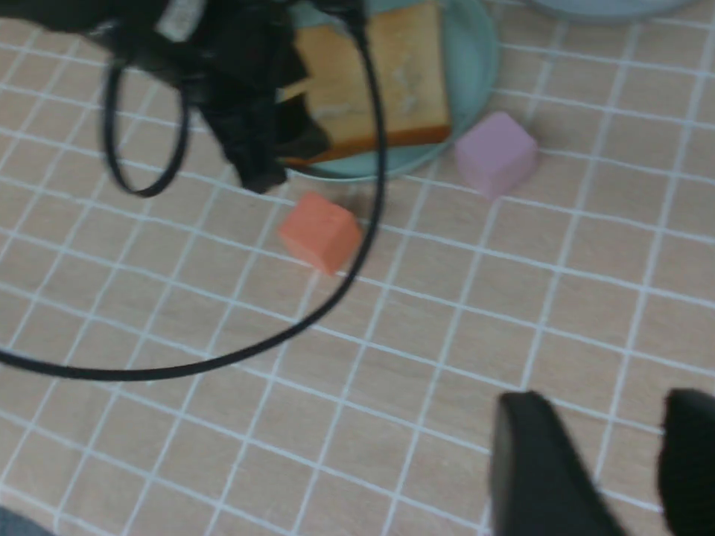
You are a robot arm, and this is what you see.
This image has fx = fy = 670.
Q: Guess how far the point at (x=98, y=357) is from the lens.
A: It's about 45.2 cm away.
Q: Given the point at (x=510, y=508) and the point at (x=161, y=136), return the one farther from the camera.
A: It's the point at (x=161, y=136).
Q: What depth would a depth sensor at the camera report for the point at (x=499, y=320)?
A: Estimated at 40.9 cm.
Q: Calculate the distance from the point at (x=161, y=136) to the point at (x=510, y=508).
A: Estimated: 48.5 cm.
